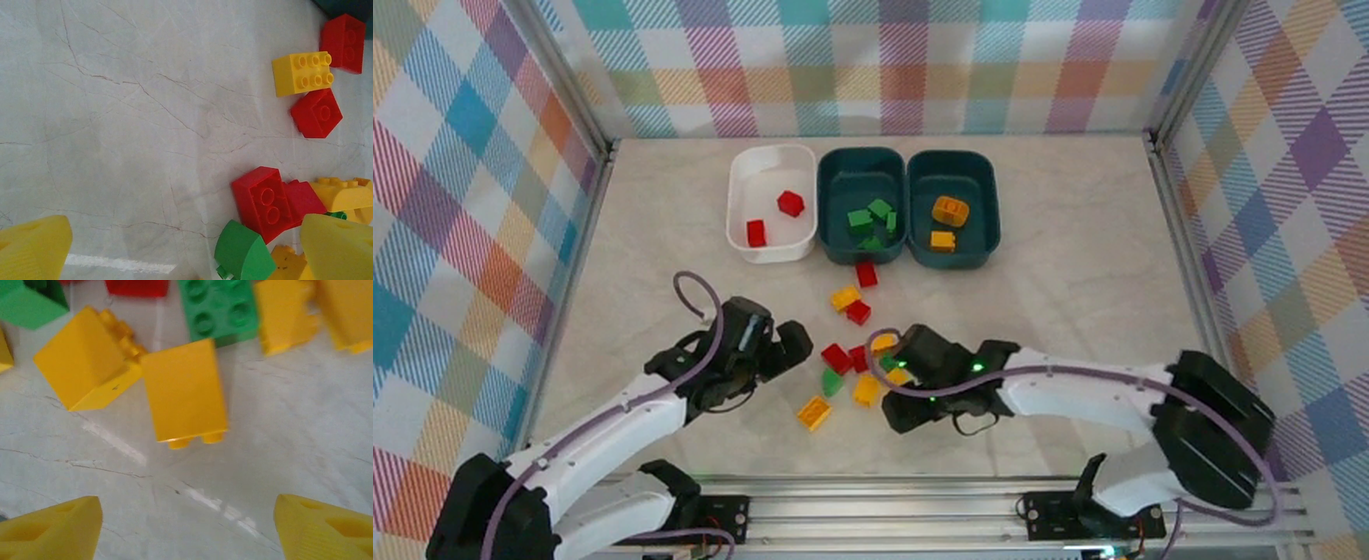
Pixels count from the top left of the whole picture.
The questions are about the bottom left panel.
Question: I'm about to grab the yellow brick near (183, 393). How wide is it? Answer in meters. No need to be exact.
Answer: 0.03 meters

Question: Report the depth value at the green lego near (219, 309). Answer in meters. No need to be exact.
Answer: 0.10 meters

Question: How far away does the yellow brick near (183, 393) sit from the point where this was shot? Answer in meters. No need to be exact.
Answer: 0.10 meters

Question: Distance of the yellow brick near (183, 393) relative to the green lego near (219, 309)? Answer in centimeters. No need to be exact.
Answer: 4 centimeters

